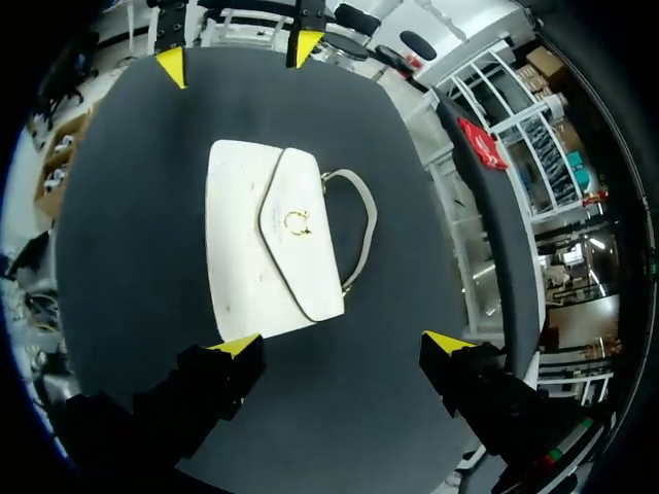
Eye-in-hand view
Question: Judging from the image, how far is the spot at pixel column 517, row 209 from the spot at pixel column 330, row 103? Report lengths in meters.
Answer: 1.304 m

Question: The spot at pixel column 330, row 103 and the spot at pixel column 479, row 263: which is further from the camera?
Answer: The spot at pixel column 479, row 263

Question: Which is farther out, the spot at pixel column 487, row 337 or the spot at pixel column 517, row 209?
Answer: The spot at pixel column 487, row 337

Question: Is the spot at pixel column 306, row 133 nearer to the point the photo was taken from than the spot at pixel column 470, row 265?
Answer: Yes

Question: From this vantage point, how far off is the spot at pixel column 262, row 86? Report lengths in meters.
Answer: 0.286 m

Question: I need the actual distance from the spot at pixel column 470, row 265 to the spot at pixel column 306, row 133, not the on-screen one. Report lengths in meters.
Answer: 1.825 m

